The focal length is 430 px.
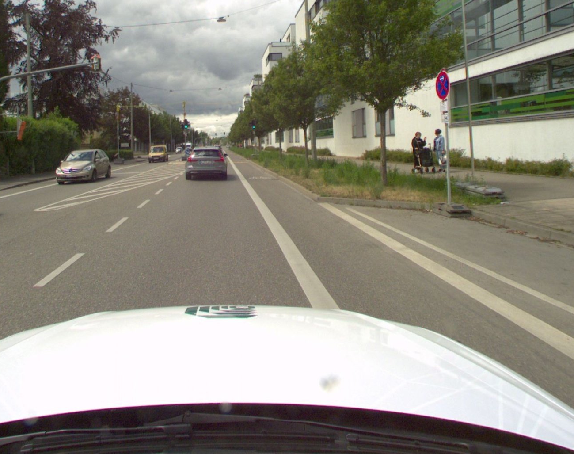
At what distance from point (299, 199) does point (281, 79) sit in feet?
35.6

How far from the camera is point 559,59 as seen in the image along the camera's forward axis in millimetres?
16731

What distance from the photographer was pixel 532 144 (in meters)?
17.1

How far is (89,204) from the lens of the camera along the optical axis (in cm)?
1102

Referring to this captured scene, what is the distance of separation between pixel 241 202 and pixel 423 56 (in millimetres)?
5699

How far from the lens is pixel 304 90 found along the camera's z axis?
66.4 feet

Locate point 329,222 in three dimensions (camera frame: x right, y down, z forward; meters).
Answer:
(0.74, -0.13, 8.72)

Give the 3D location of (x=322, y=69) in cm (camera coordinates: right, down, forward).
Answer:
(90, -406, 1102)

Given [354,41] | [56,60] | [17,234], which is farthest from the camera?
[56,60]

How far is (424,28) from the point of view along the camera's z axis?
978 cm

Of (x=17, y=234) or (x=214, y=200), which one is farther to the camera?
(x=214, y=200)

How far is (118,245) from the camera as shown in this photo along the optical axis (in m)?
6.51

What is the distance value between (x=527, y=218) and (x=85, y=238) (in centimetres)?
751

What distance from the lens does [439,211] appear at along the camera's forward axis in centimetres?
969

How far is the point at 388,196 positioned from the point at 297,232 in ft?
14.5

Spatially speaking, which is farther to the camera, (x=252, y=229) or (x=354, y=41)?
(x=354, y=41)

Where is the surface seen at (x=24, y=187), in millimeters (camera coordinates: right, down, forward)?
(-11786, -1566, 17566)

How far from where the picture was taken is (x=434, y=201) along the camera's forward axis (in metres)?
10.0

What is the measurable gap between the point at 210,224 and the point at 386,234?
318cm

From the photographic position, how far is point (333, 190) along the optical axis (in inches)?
495

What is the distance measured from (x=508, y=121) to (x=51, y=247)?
17.5 m

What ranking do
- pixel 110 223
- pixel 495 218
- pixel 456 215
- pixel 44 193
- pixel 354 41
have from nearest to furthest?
pixel 110 223, pixel 495 218, pixel 456 215, pixel 354 41, pixel 44 193
